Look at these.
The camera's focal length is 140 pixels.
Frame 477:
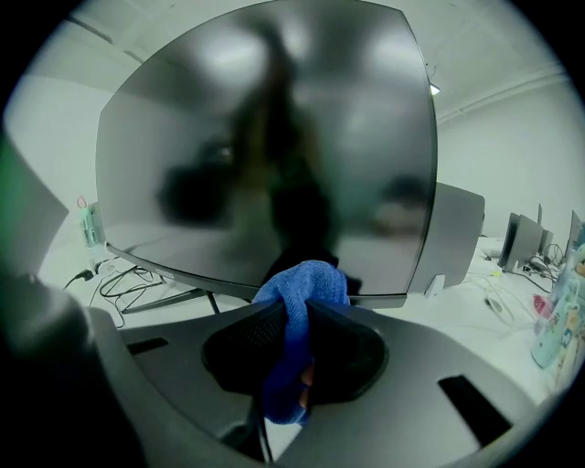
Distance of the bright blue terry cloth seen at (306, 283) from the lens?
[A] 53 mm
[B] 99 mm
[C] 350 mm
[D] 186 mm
B
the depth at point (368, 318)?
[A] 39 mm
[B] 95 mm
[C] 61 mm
C
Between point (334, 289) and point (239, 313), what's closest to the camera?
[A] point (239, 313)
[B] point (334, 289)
A
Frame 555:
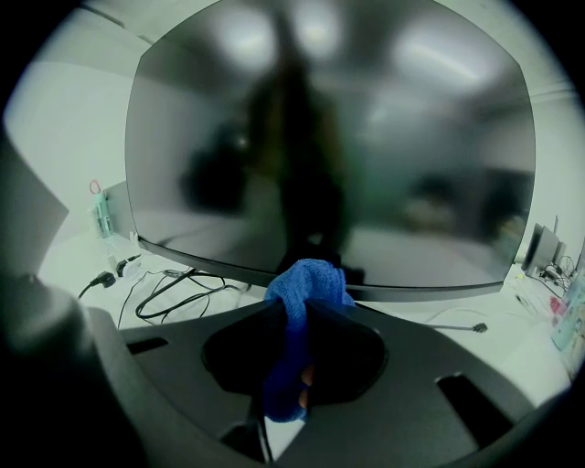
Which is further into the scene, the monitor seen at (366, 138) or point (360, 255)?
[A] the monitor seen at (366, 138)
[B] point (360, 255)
B
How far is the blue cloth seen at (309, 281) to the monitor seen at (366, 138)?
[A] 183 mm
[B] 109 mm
B
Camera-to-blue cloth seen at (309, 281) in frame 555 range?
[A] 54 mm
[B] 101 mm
B
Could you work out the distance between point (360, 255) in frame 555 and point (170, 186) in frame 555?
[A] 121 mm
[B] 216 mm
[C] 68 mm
B
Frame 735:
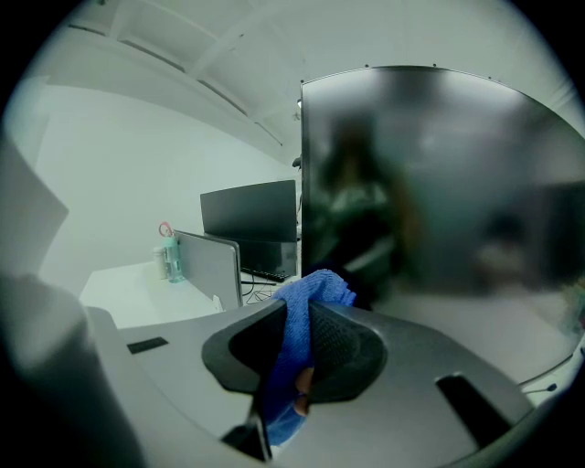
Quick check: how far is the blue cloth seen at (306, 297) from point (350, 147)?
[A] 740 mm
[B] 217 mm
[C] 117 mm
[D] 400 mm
C
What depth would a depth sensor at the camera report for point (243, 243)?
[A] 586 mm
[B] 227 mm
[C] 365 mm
A
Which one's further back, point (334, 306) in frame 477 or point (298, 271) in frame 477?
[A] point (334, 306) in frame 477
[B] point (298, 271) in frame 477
B
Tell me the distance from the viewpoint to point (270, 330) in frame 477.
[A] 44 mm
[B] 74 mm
B
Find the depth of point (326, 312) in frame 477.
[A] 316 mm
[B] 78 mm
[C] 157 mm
B
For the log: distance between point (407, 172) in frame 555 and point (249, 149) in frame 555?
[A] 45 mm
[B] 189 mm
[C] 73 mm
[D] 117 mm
D
